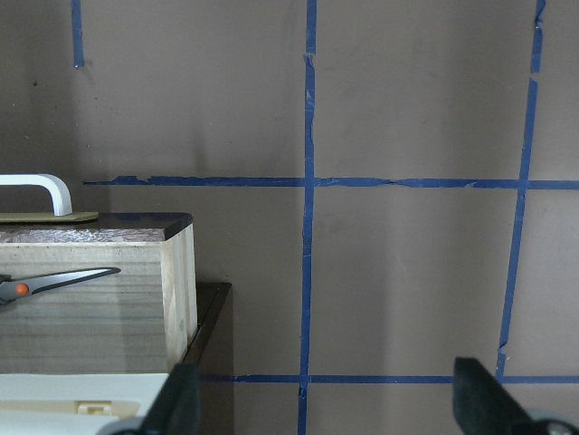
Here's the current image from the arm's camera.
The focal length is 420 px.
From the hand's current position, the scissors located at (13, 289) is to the left.
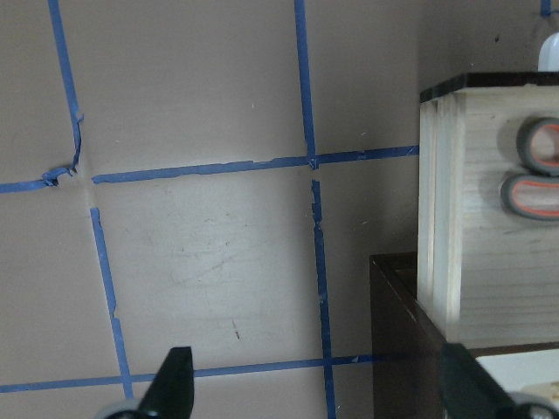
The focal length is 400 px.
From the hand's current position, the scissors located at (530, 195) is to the right.
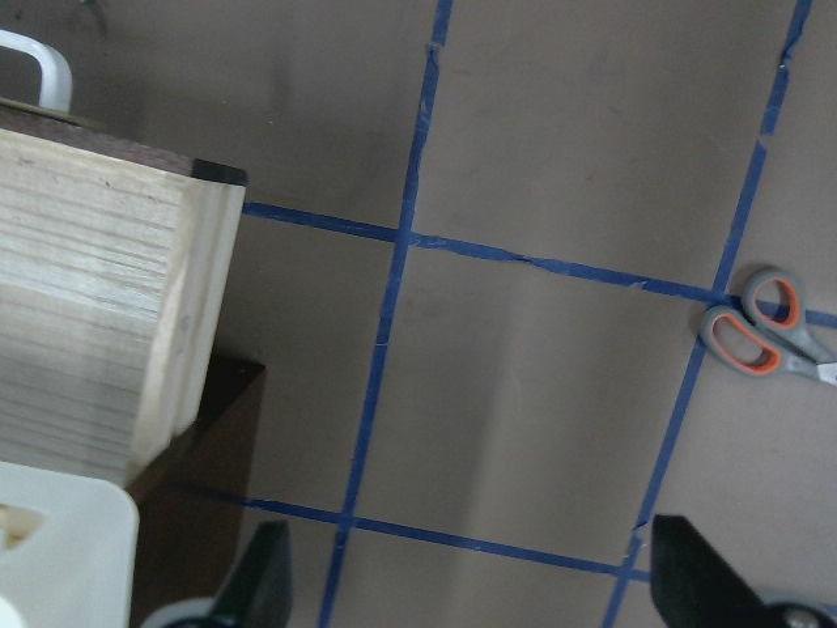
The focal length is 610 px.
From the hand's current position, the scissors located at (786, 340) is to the right.
